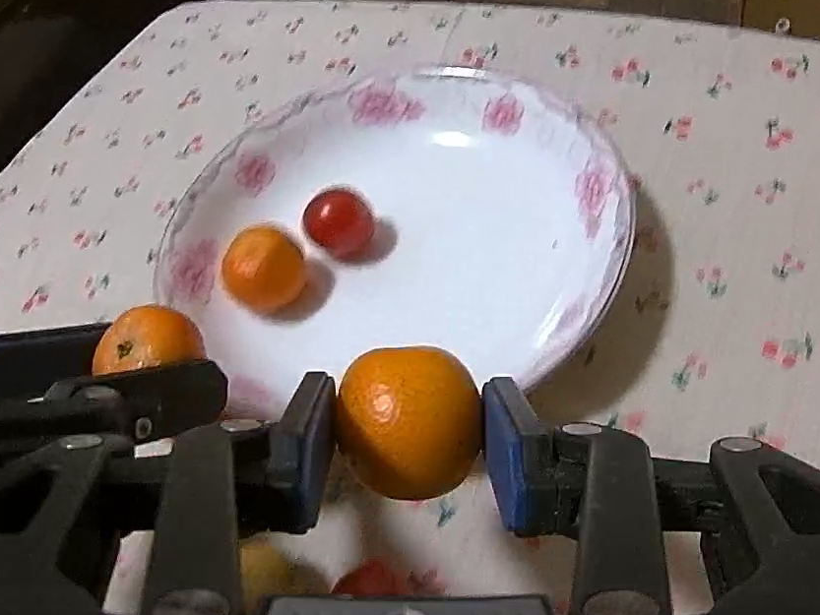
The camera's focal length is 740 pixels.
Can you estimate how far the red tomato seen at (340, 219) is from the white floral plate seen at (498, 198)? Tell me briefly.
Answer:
Around 6.7 centimetres.
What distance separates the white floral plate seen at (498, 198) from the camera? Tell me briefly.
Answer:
I'd estimate 30.5 centimetres.
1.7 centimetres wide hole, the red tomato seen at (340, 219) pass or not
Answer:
no
